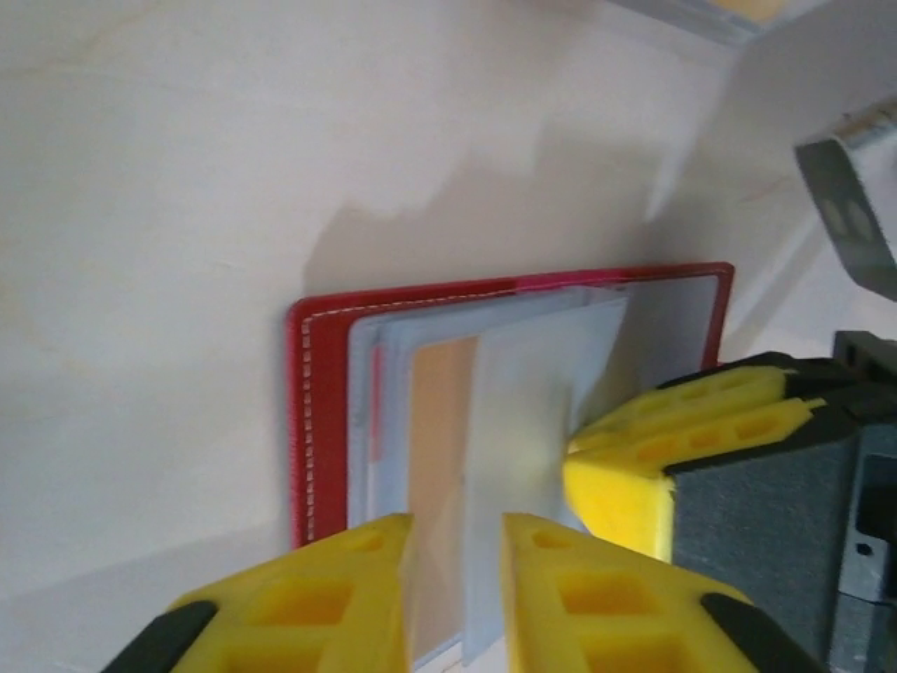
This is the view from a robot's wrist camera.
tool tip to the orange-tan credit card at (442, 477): 4.1 cm
